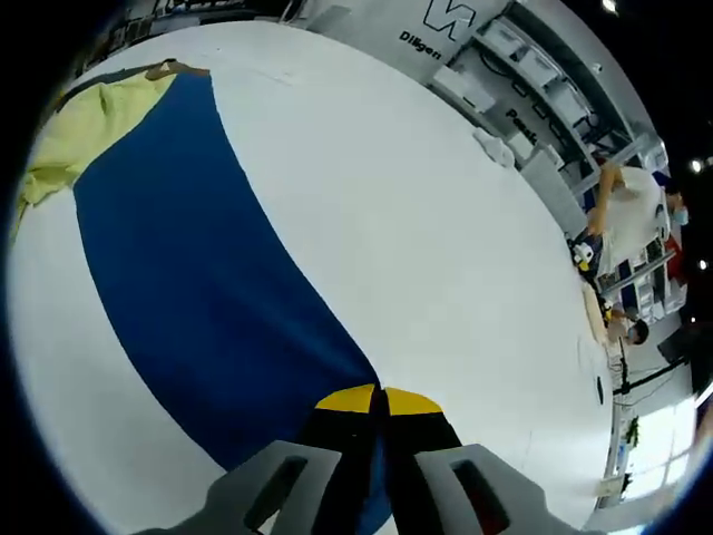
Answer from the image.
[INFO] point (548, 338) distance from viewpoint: 26.0 centimeters
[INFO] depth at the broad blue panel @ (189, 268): 9.7 centimeters
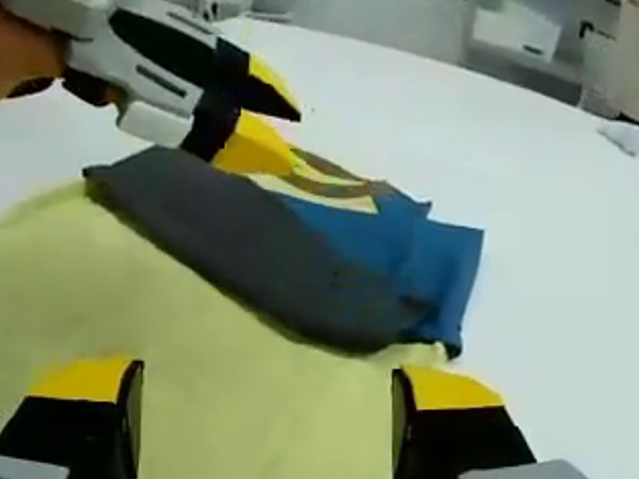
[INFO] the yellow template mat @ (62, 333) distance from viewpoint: 23.4 centimeters
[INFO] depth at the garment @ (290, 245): 34.3 centimeters
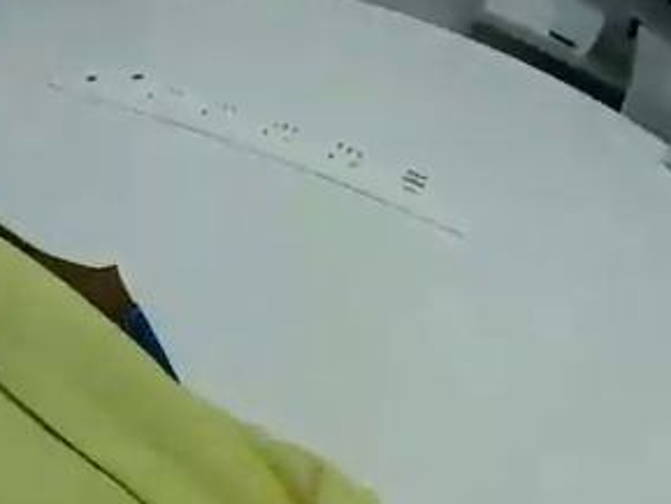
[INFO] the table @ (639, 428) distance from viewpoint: 18.1 centimeters
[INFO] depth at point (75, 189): 20.4 centimeters
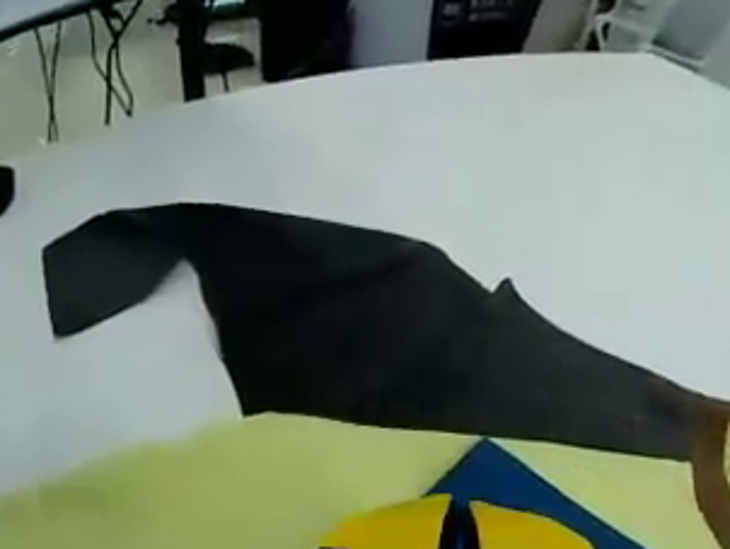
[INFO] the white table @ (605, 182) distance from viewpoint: 37.7 centimeters
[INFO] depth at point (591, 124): 47.1 centimeters
